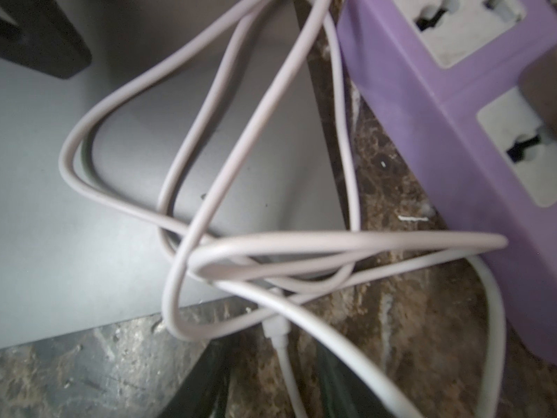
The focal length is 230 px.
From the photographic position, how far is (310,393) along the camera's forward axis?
98 millimetres

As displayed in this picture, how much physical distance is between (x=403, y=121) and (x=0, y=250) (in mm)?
166

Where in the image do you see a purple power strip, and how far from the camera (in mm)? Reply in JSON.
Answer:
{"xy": [463, 119], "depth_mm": 75}

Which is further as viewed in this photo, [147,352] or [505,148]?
[147,352]

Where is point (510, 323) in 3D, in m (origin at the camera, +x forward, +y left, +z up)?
(0.099, -0.096, -0.044)

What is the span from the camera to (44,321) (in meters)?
0.088

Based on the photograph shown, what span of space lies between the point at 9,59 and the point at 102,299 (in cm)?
8.0

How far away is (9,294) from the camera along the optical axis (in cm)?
8.9

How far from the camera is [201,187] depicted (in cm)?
9.1

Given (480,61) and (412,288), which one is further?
(412,288)

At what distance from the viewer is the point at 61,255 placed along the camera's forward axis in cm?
9.0

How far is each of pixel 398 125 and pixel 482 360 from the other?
0.096m

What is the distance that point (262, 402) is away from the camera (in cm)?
9.7

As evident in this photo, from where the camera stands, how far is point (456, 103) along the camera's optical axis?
0.076 metres

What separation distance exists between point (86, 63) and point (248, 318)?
0.336 ft

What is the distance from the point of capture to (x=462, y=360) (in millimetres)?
98

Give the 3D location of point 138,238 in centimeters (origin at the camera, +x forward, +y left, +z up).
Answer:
(9.0, 5.5, -1.1)

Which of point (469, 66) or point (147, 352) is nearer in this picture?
point (469, 66)
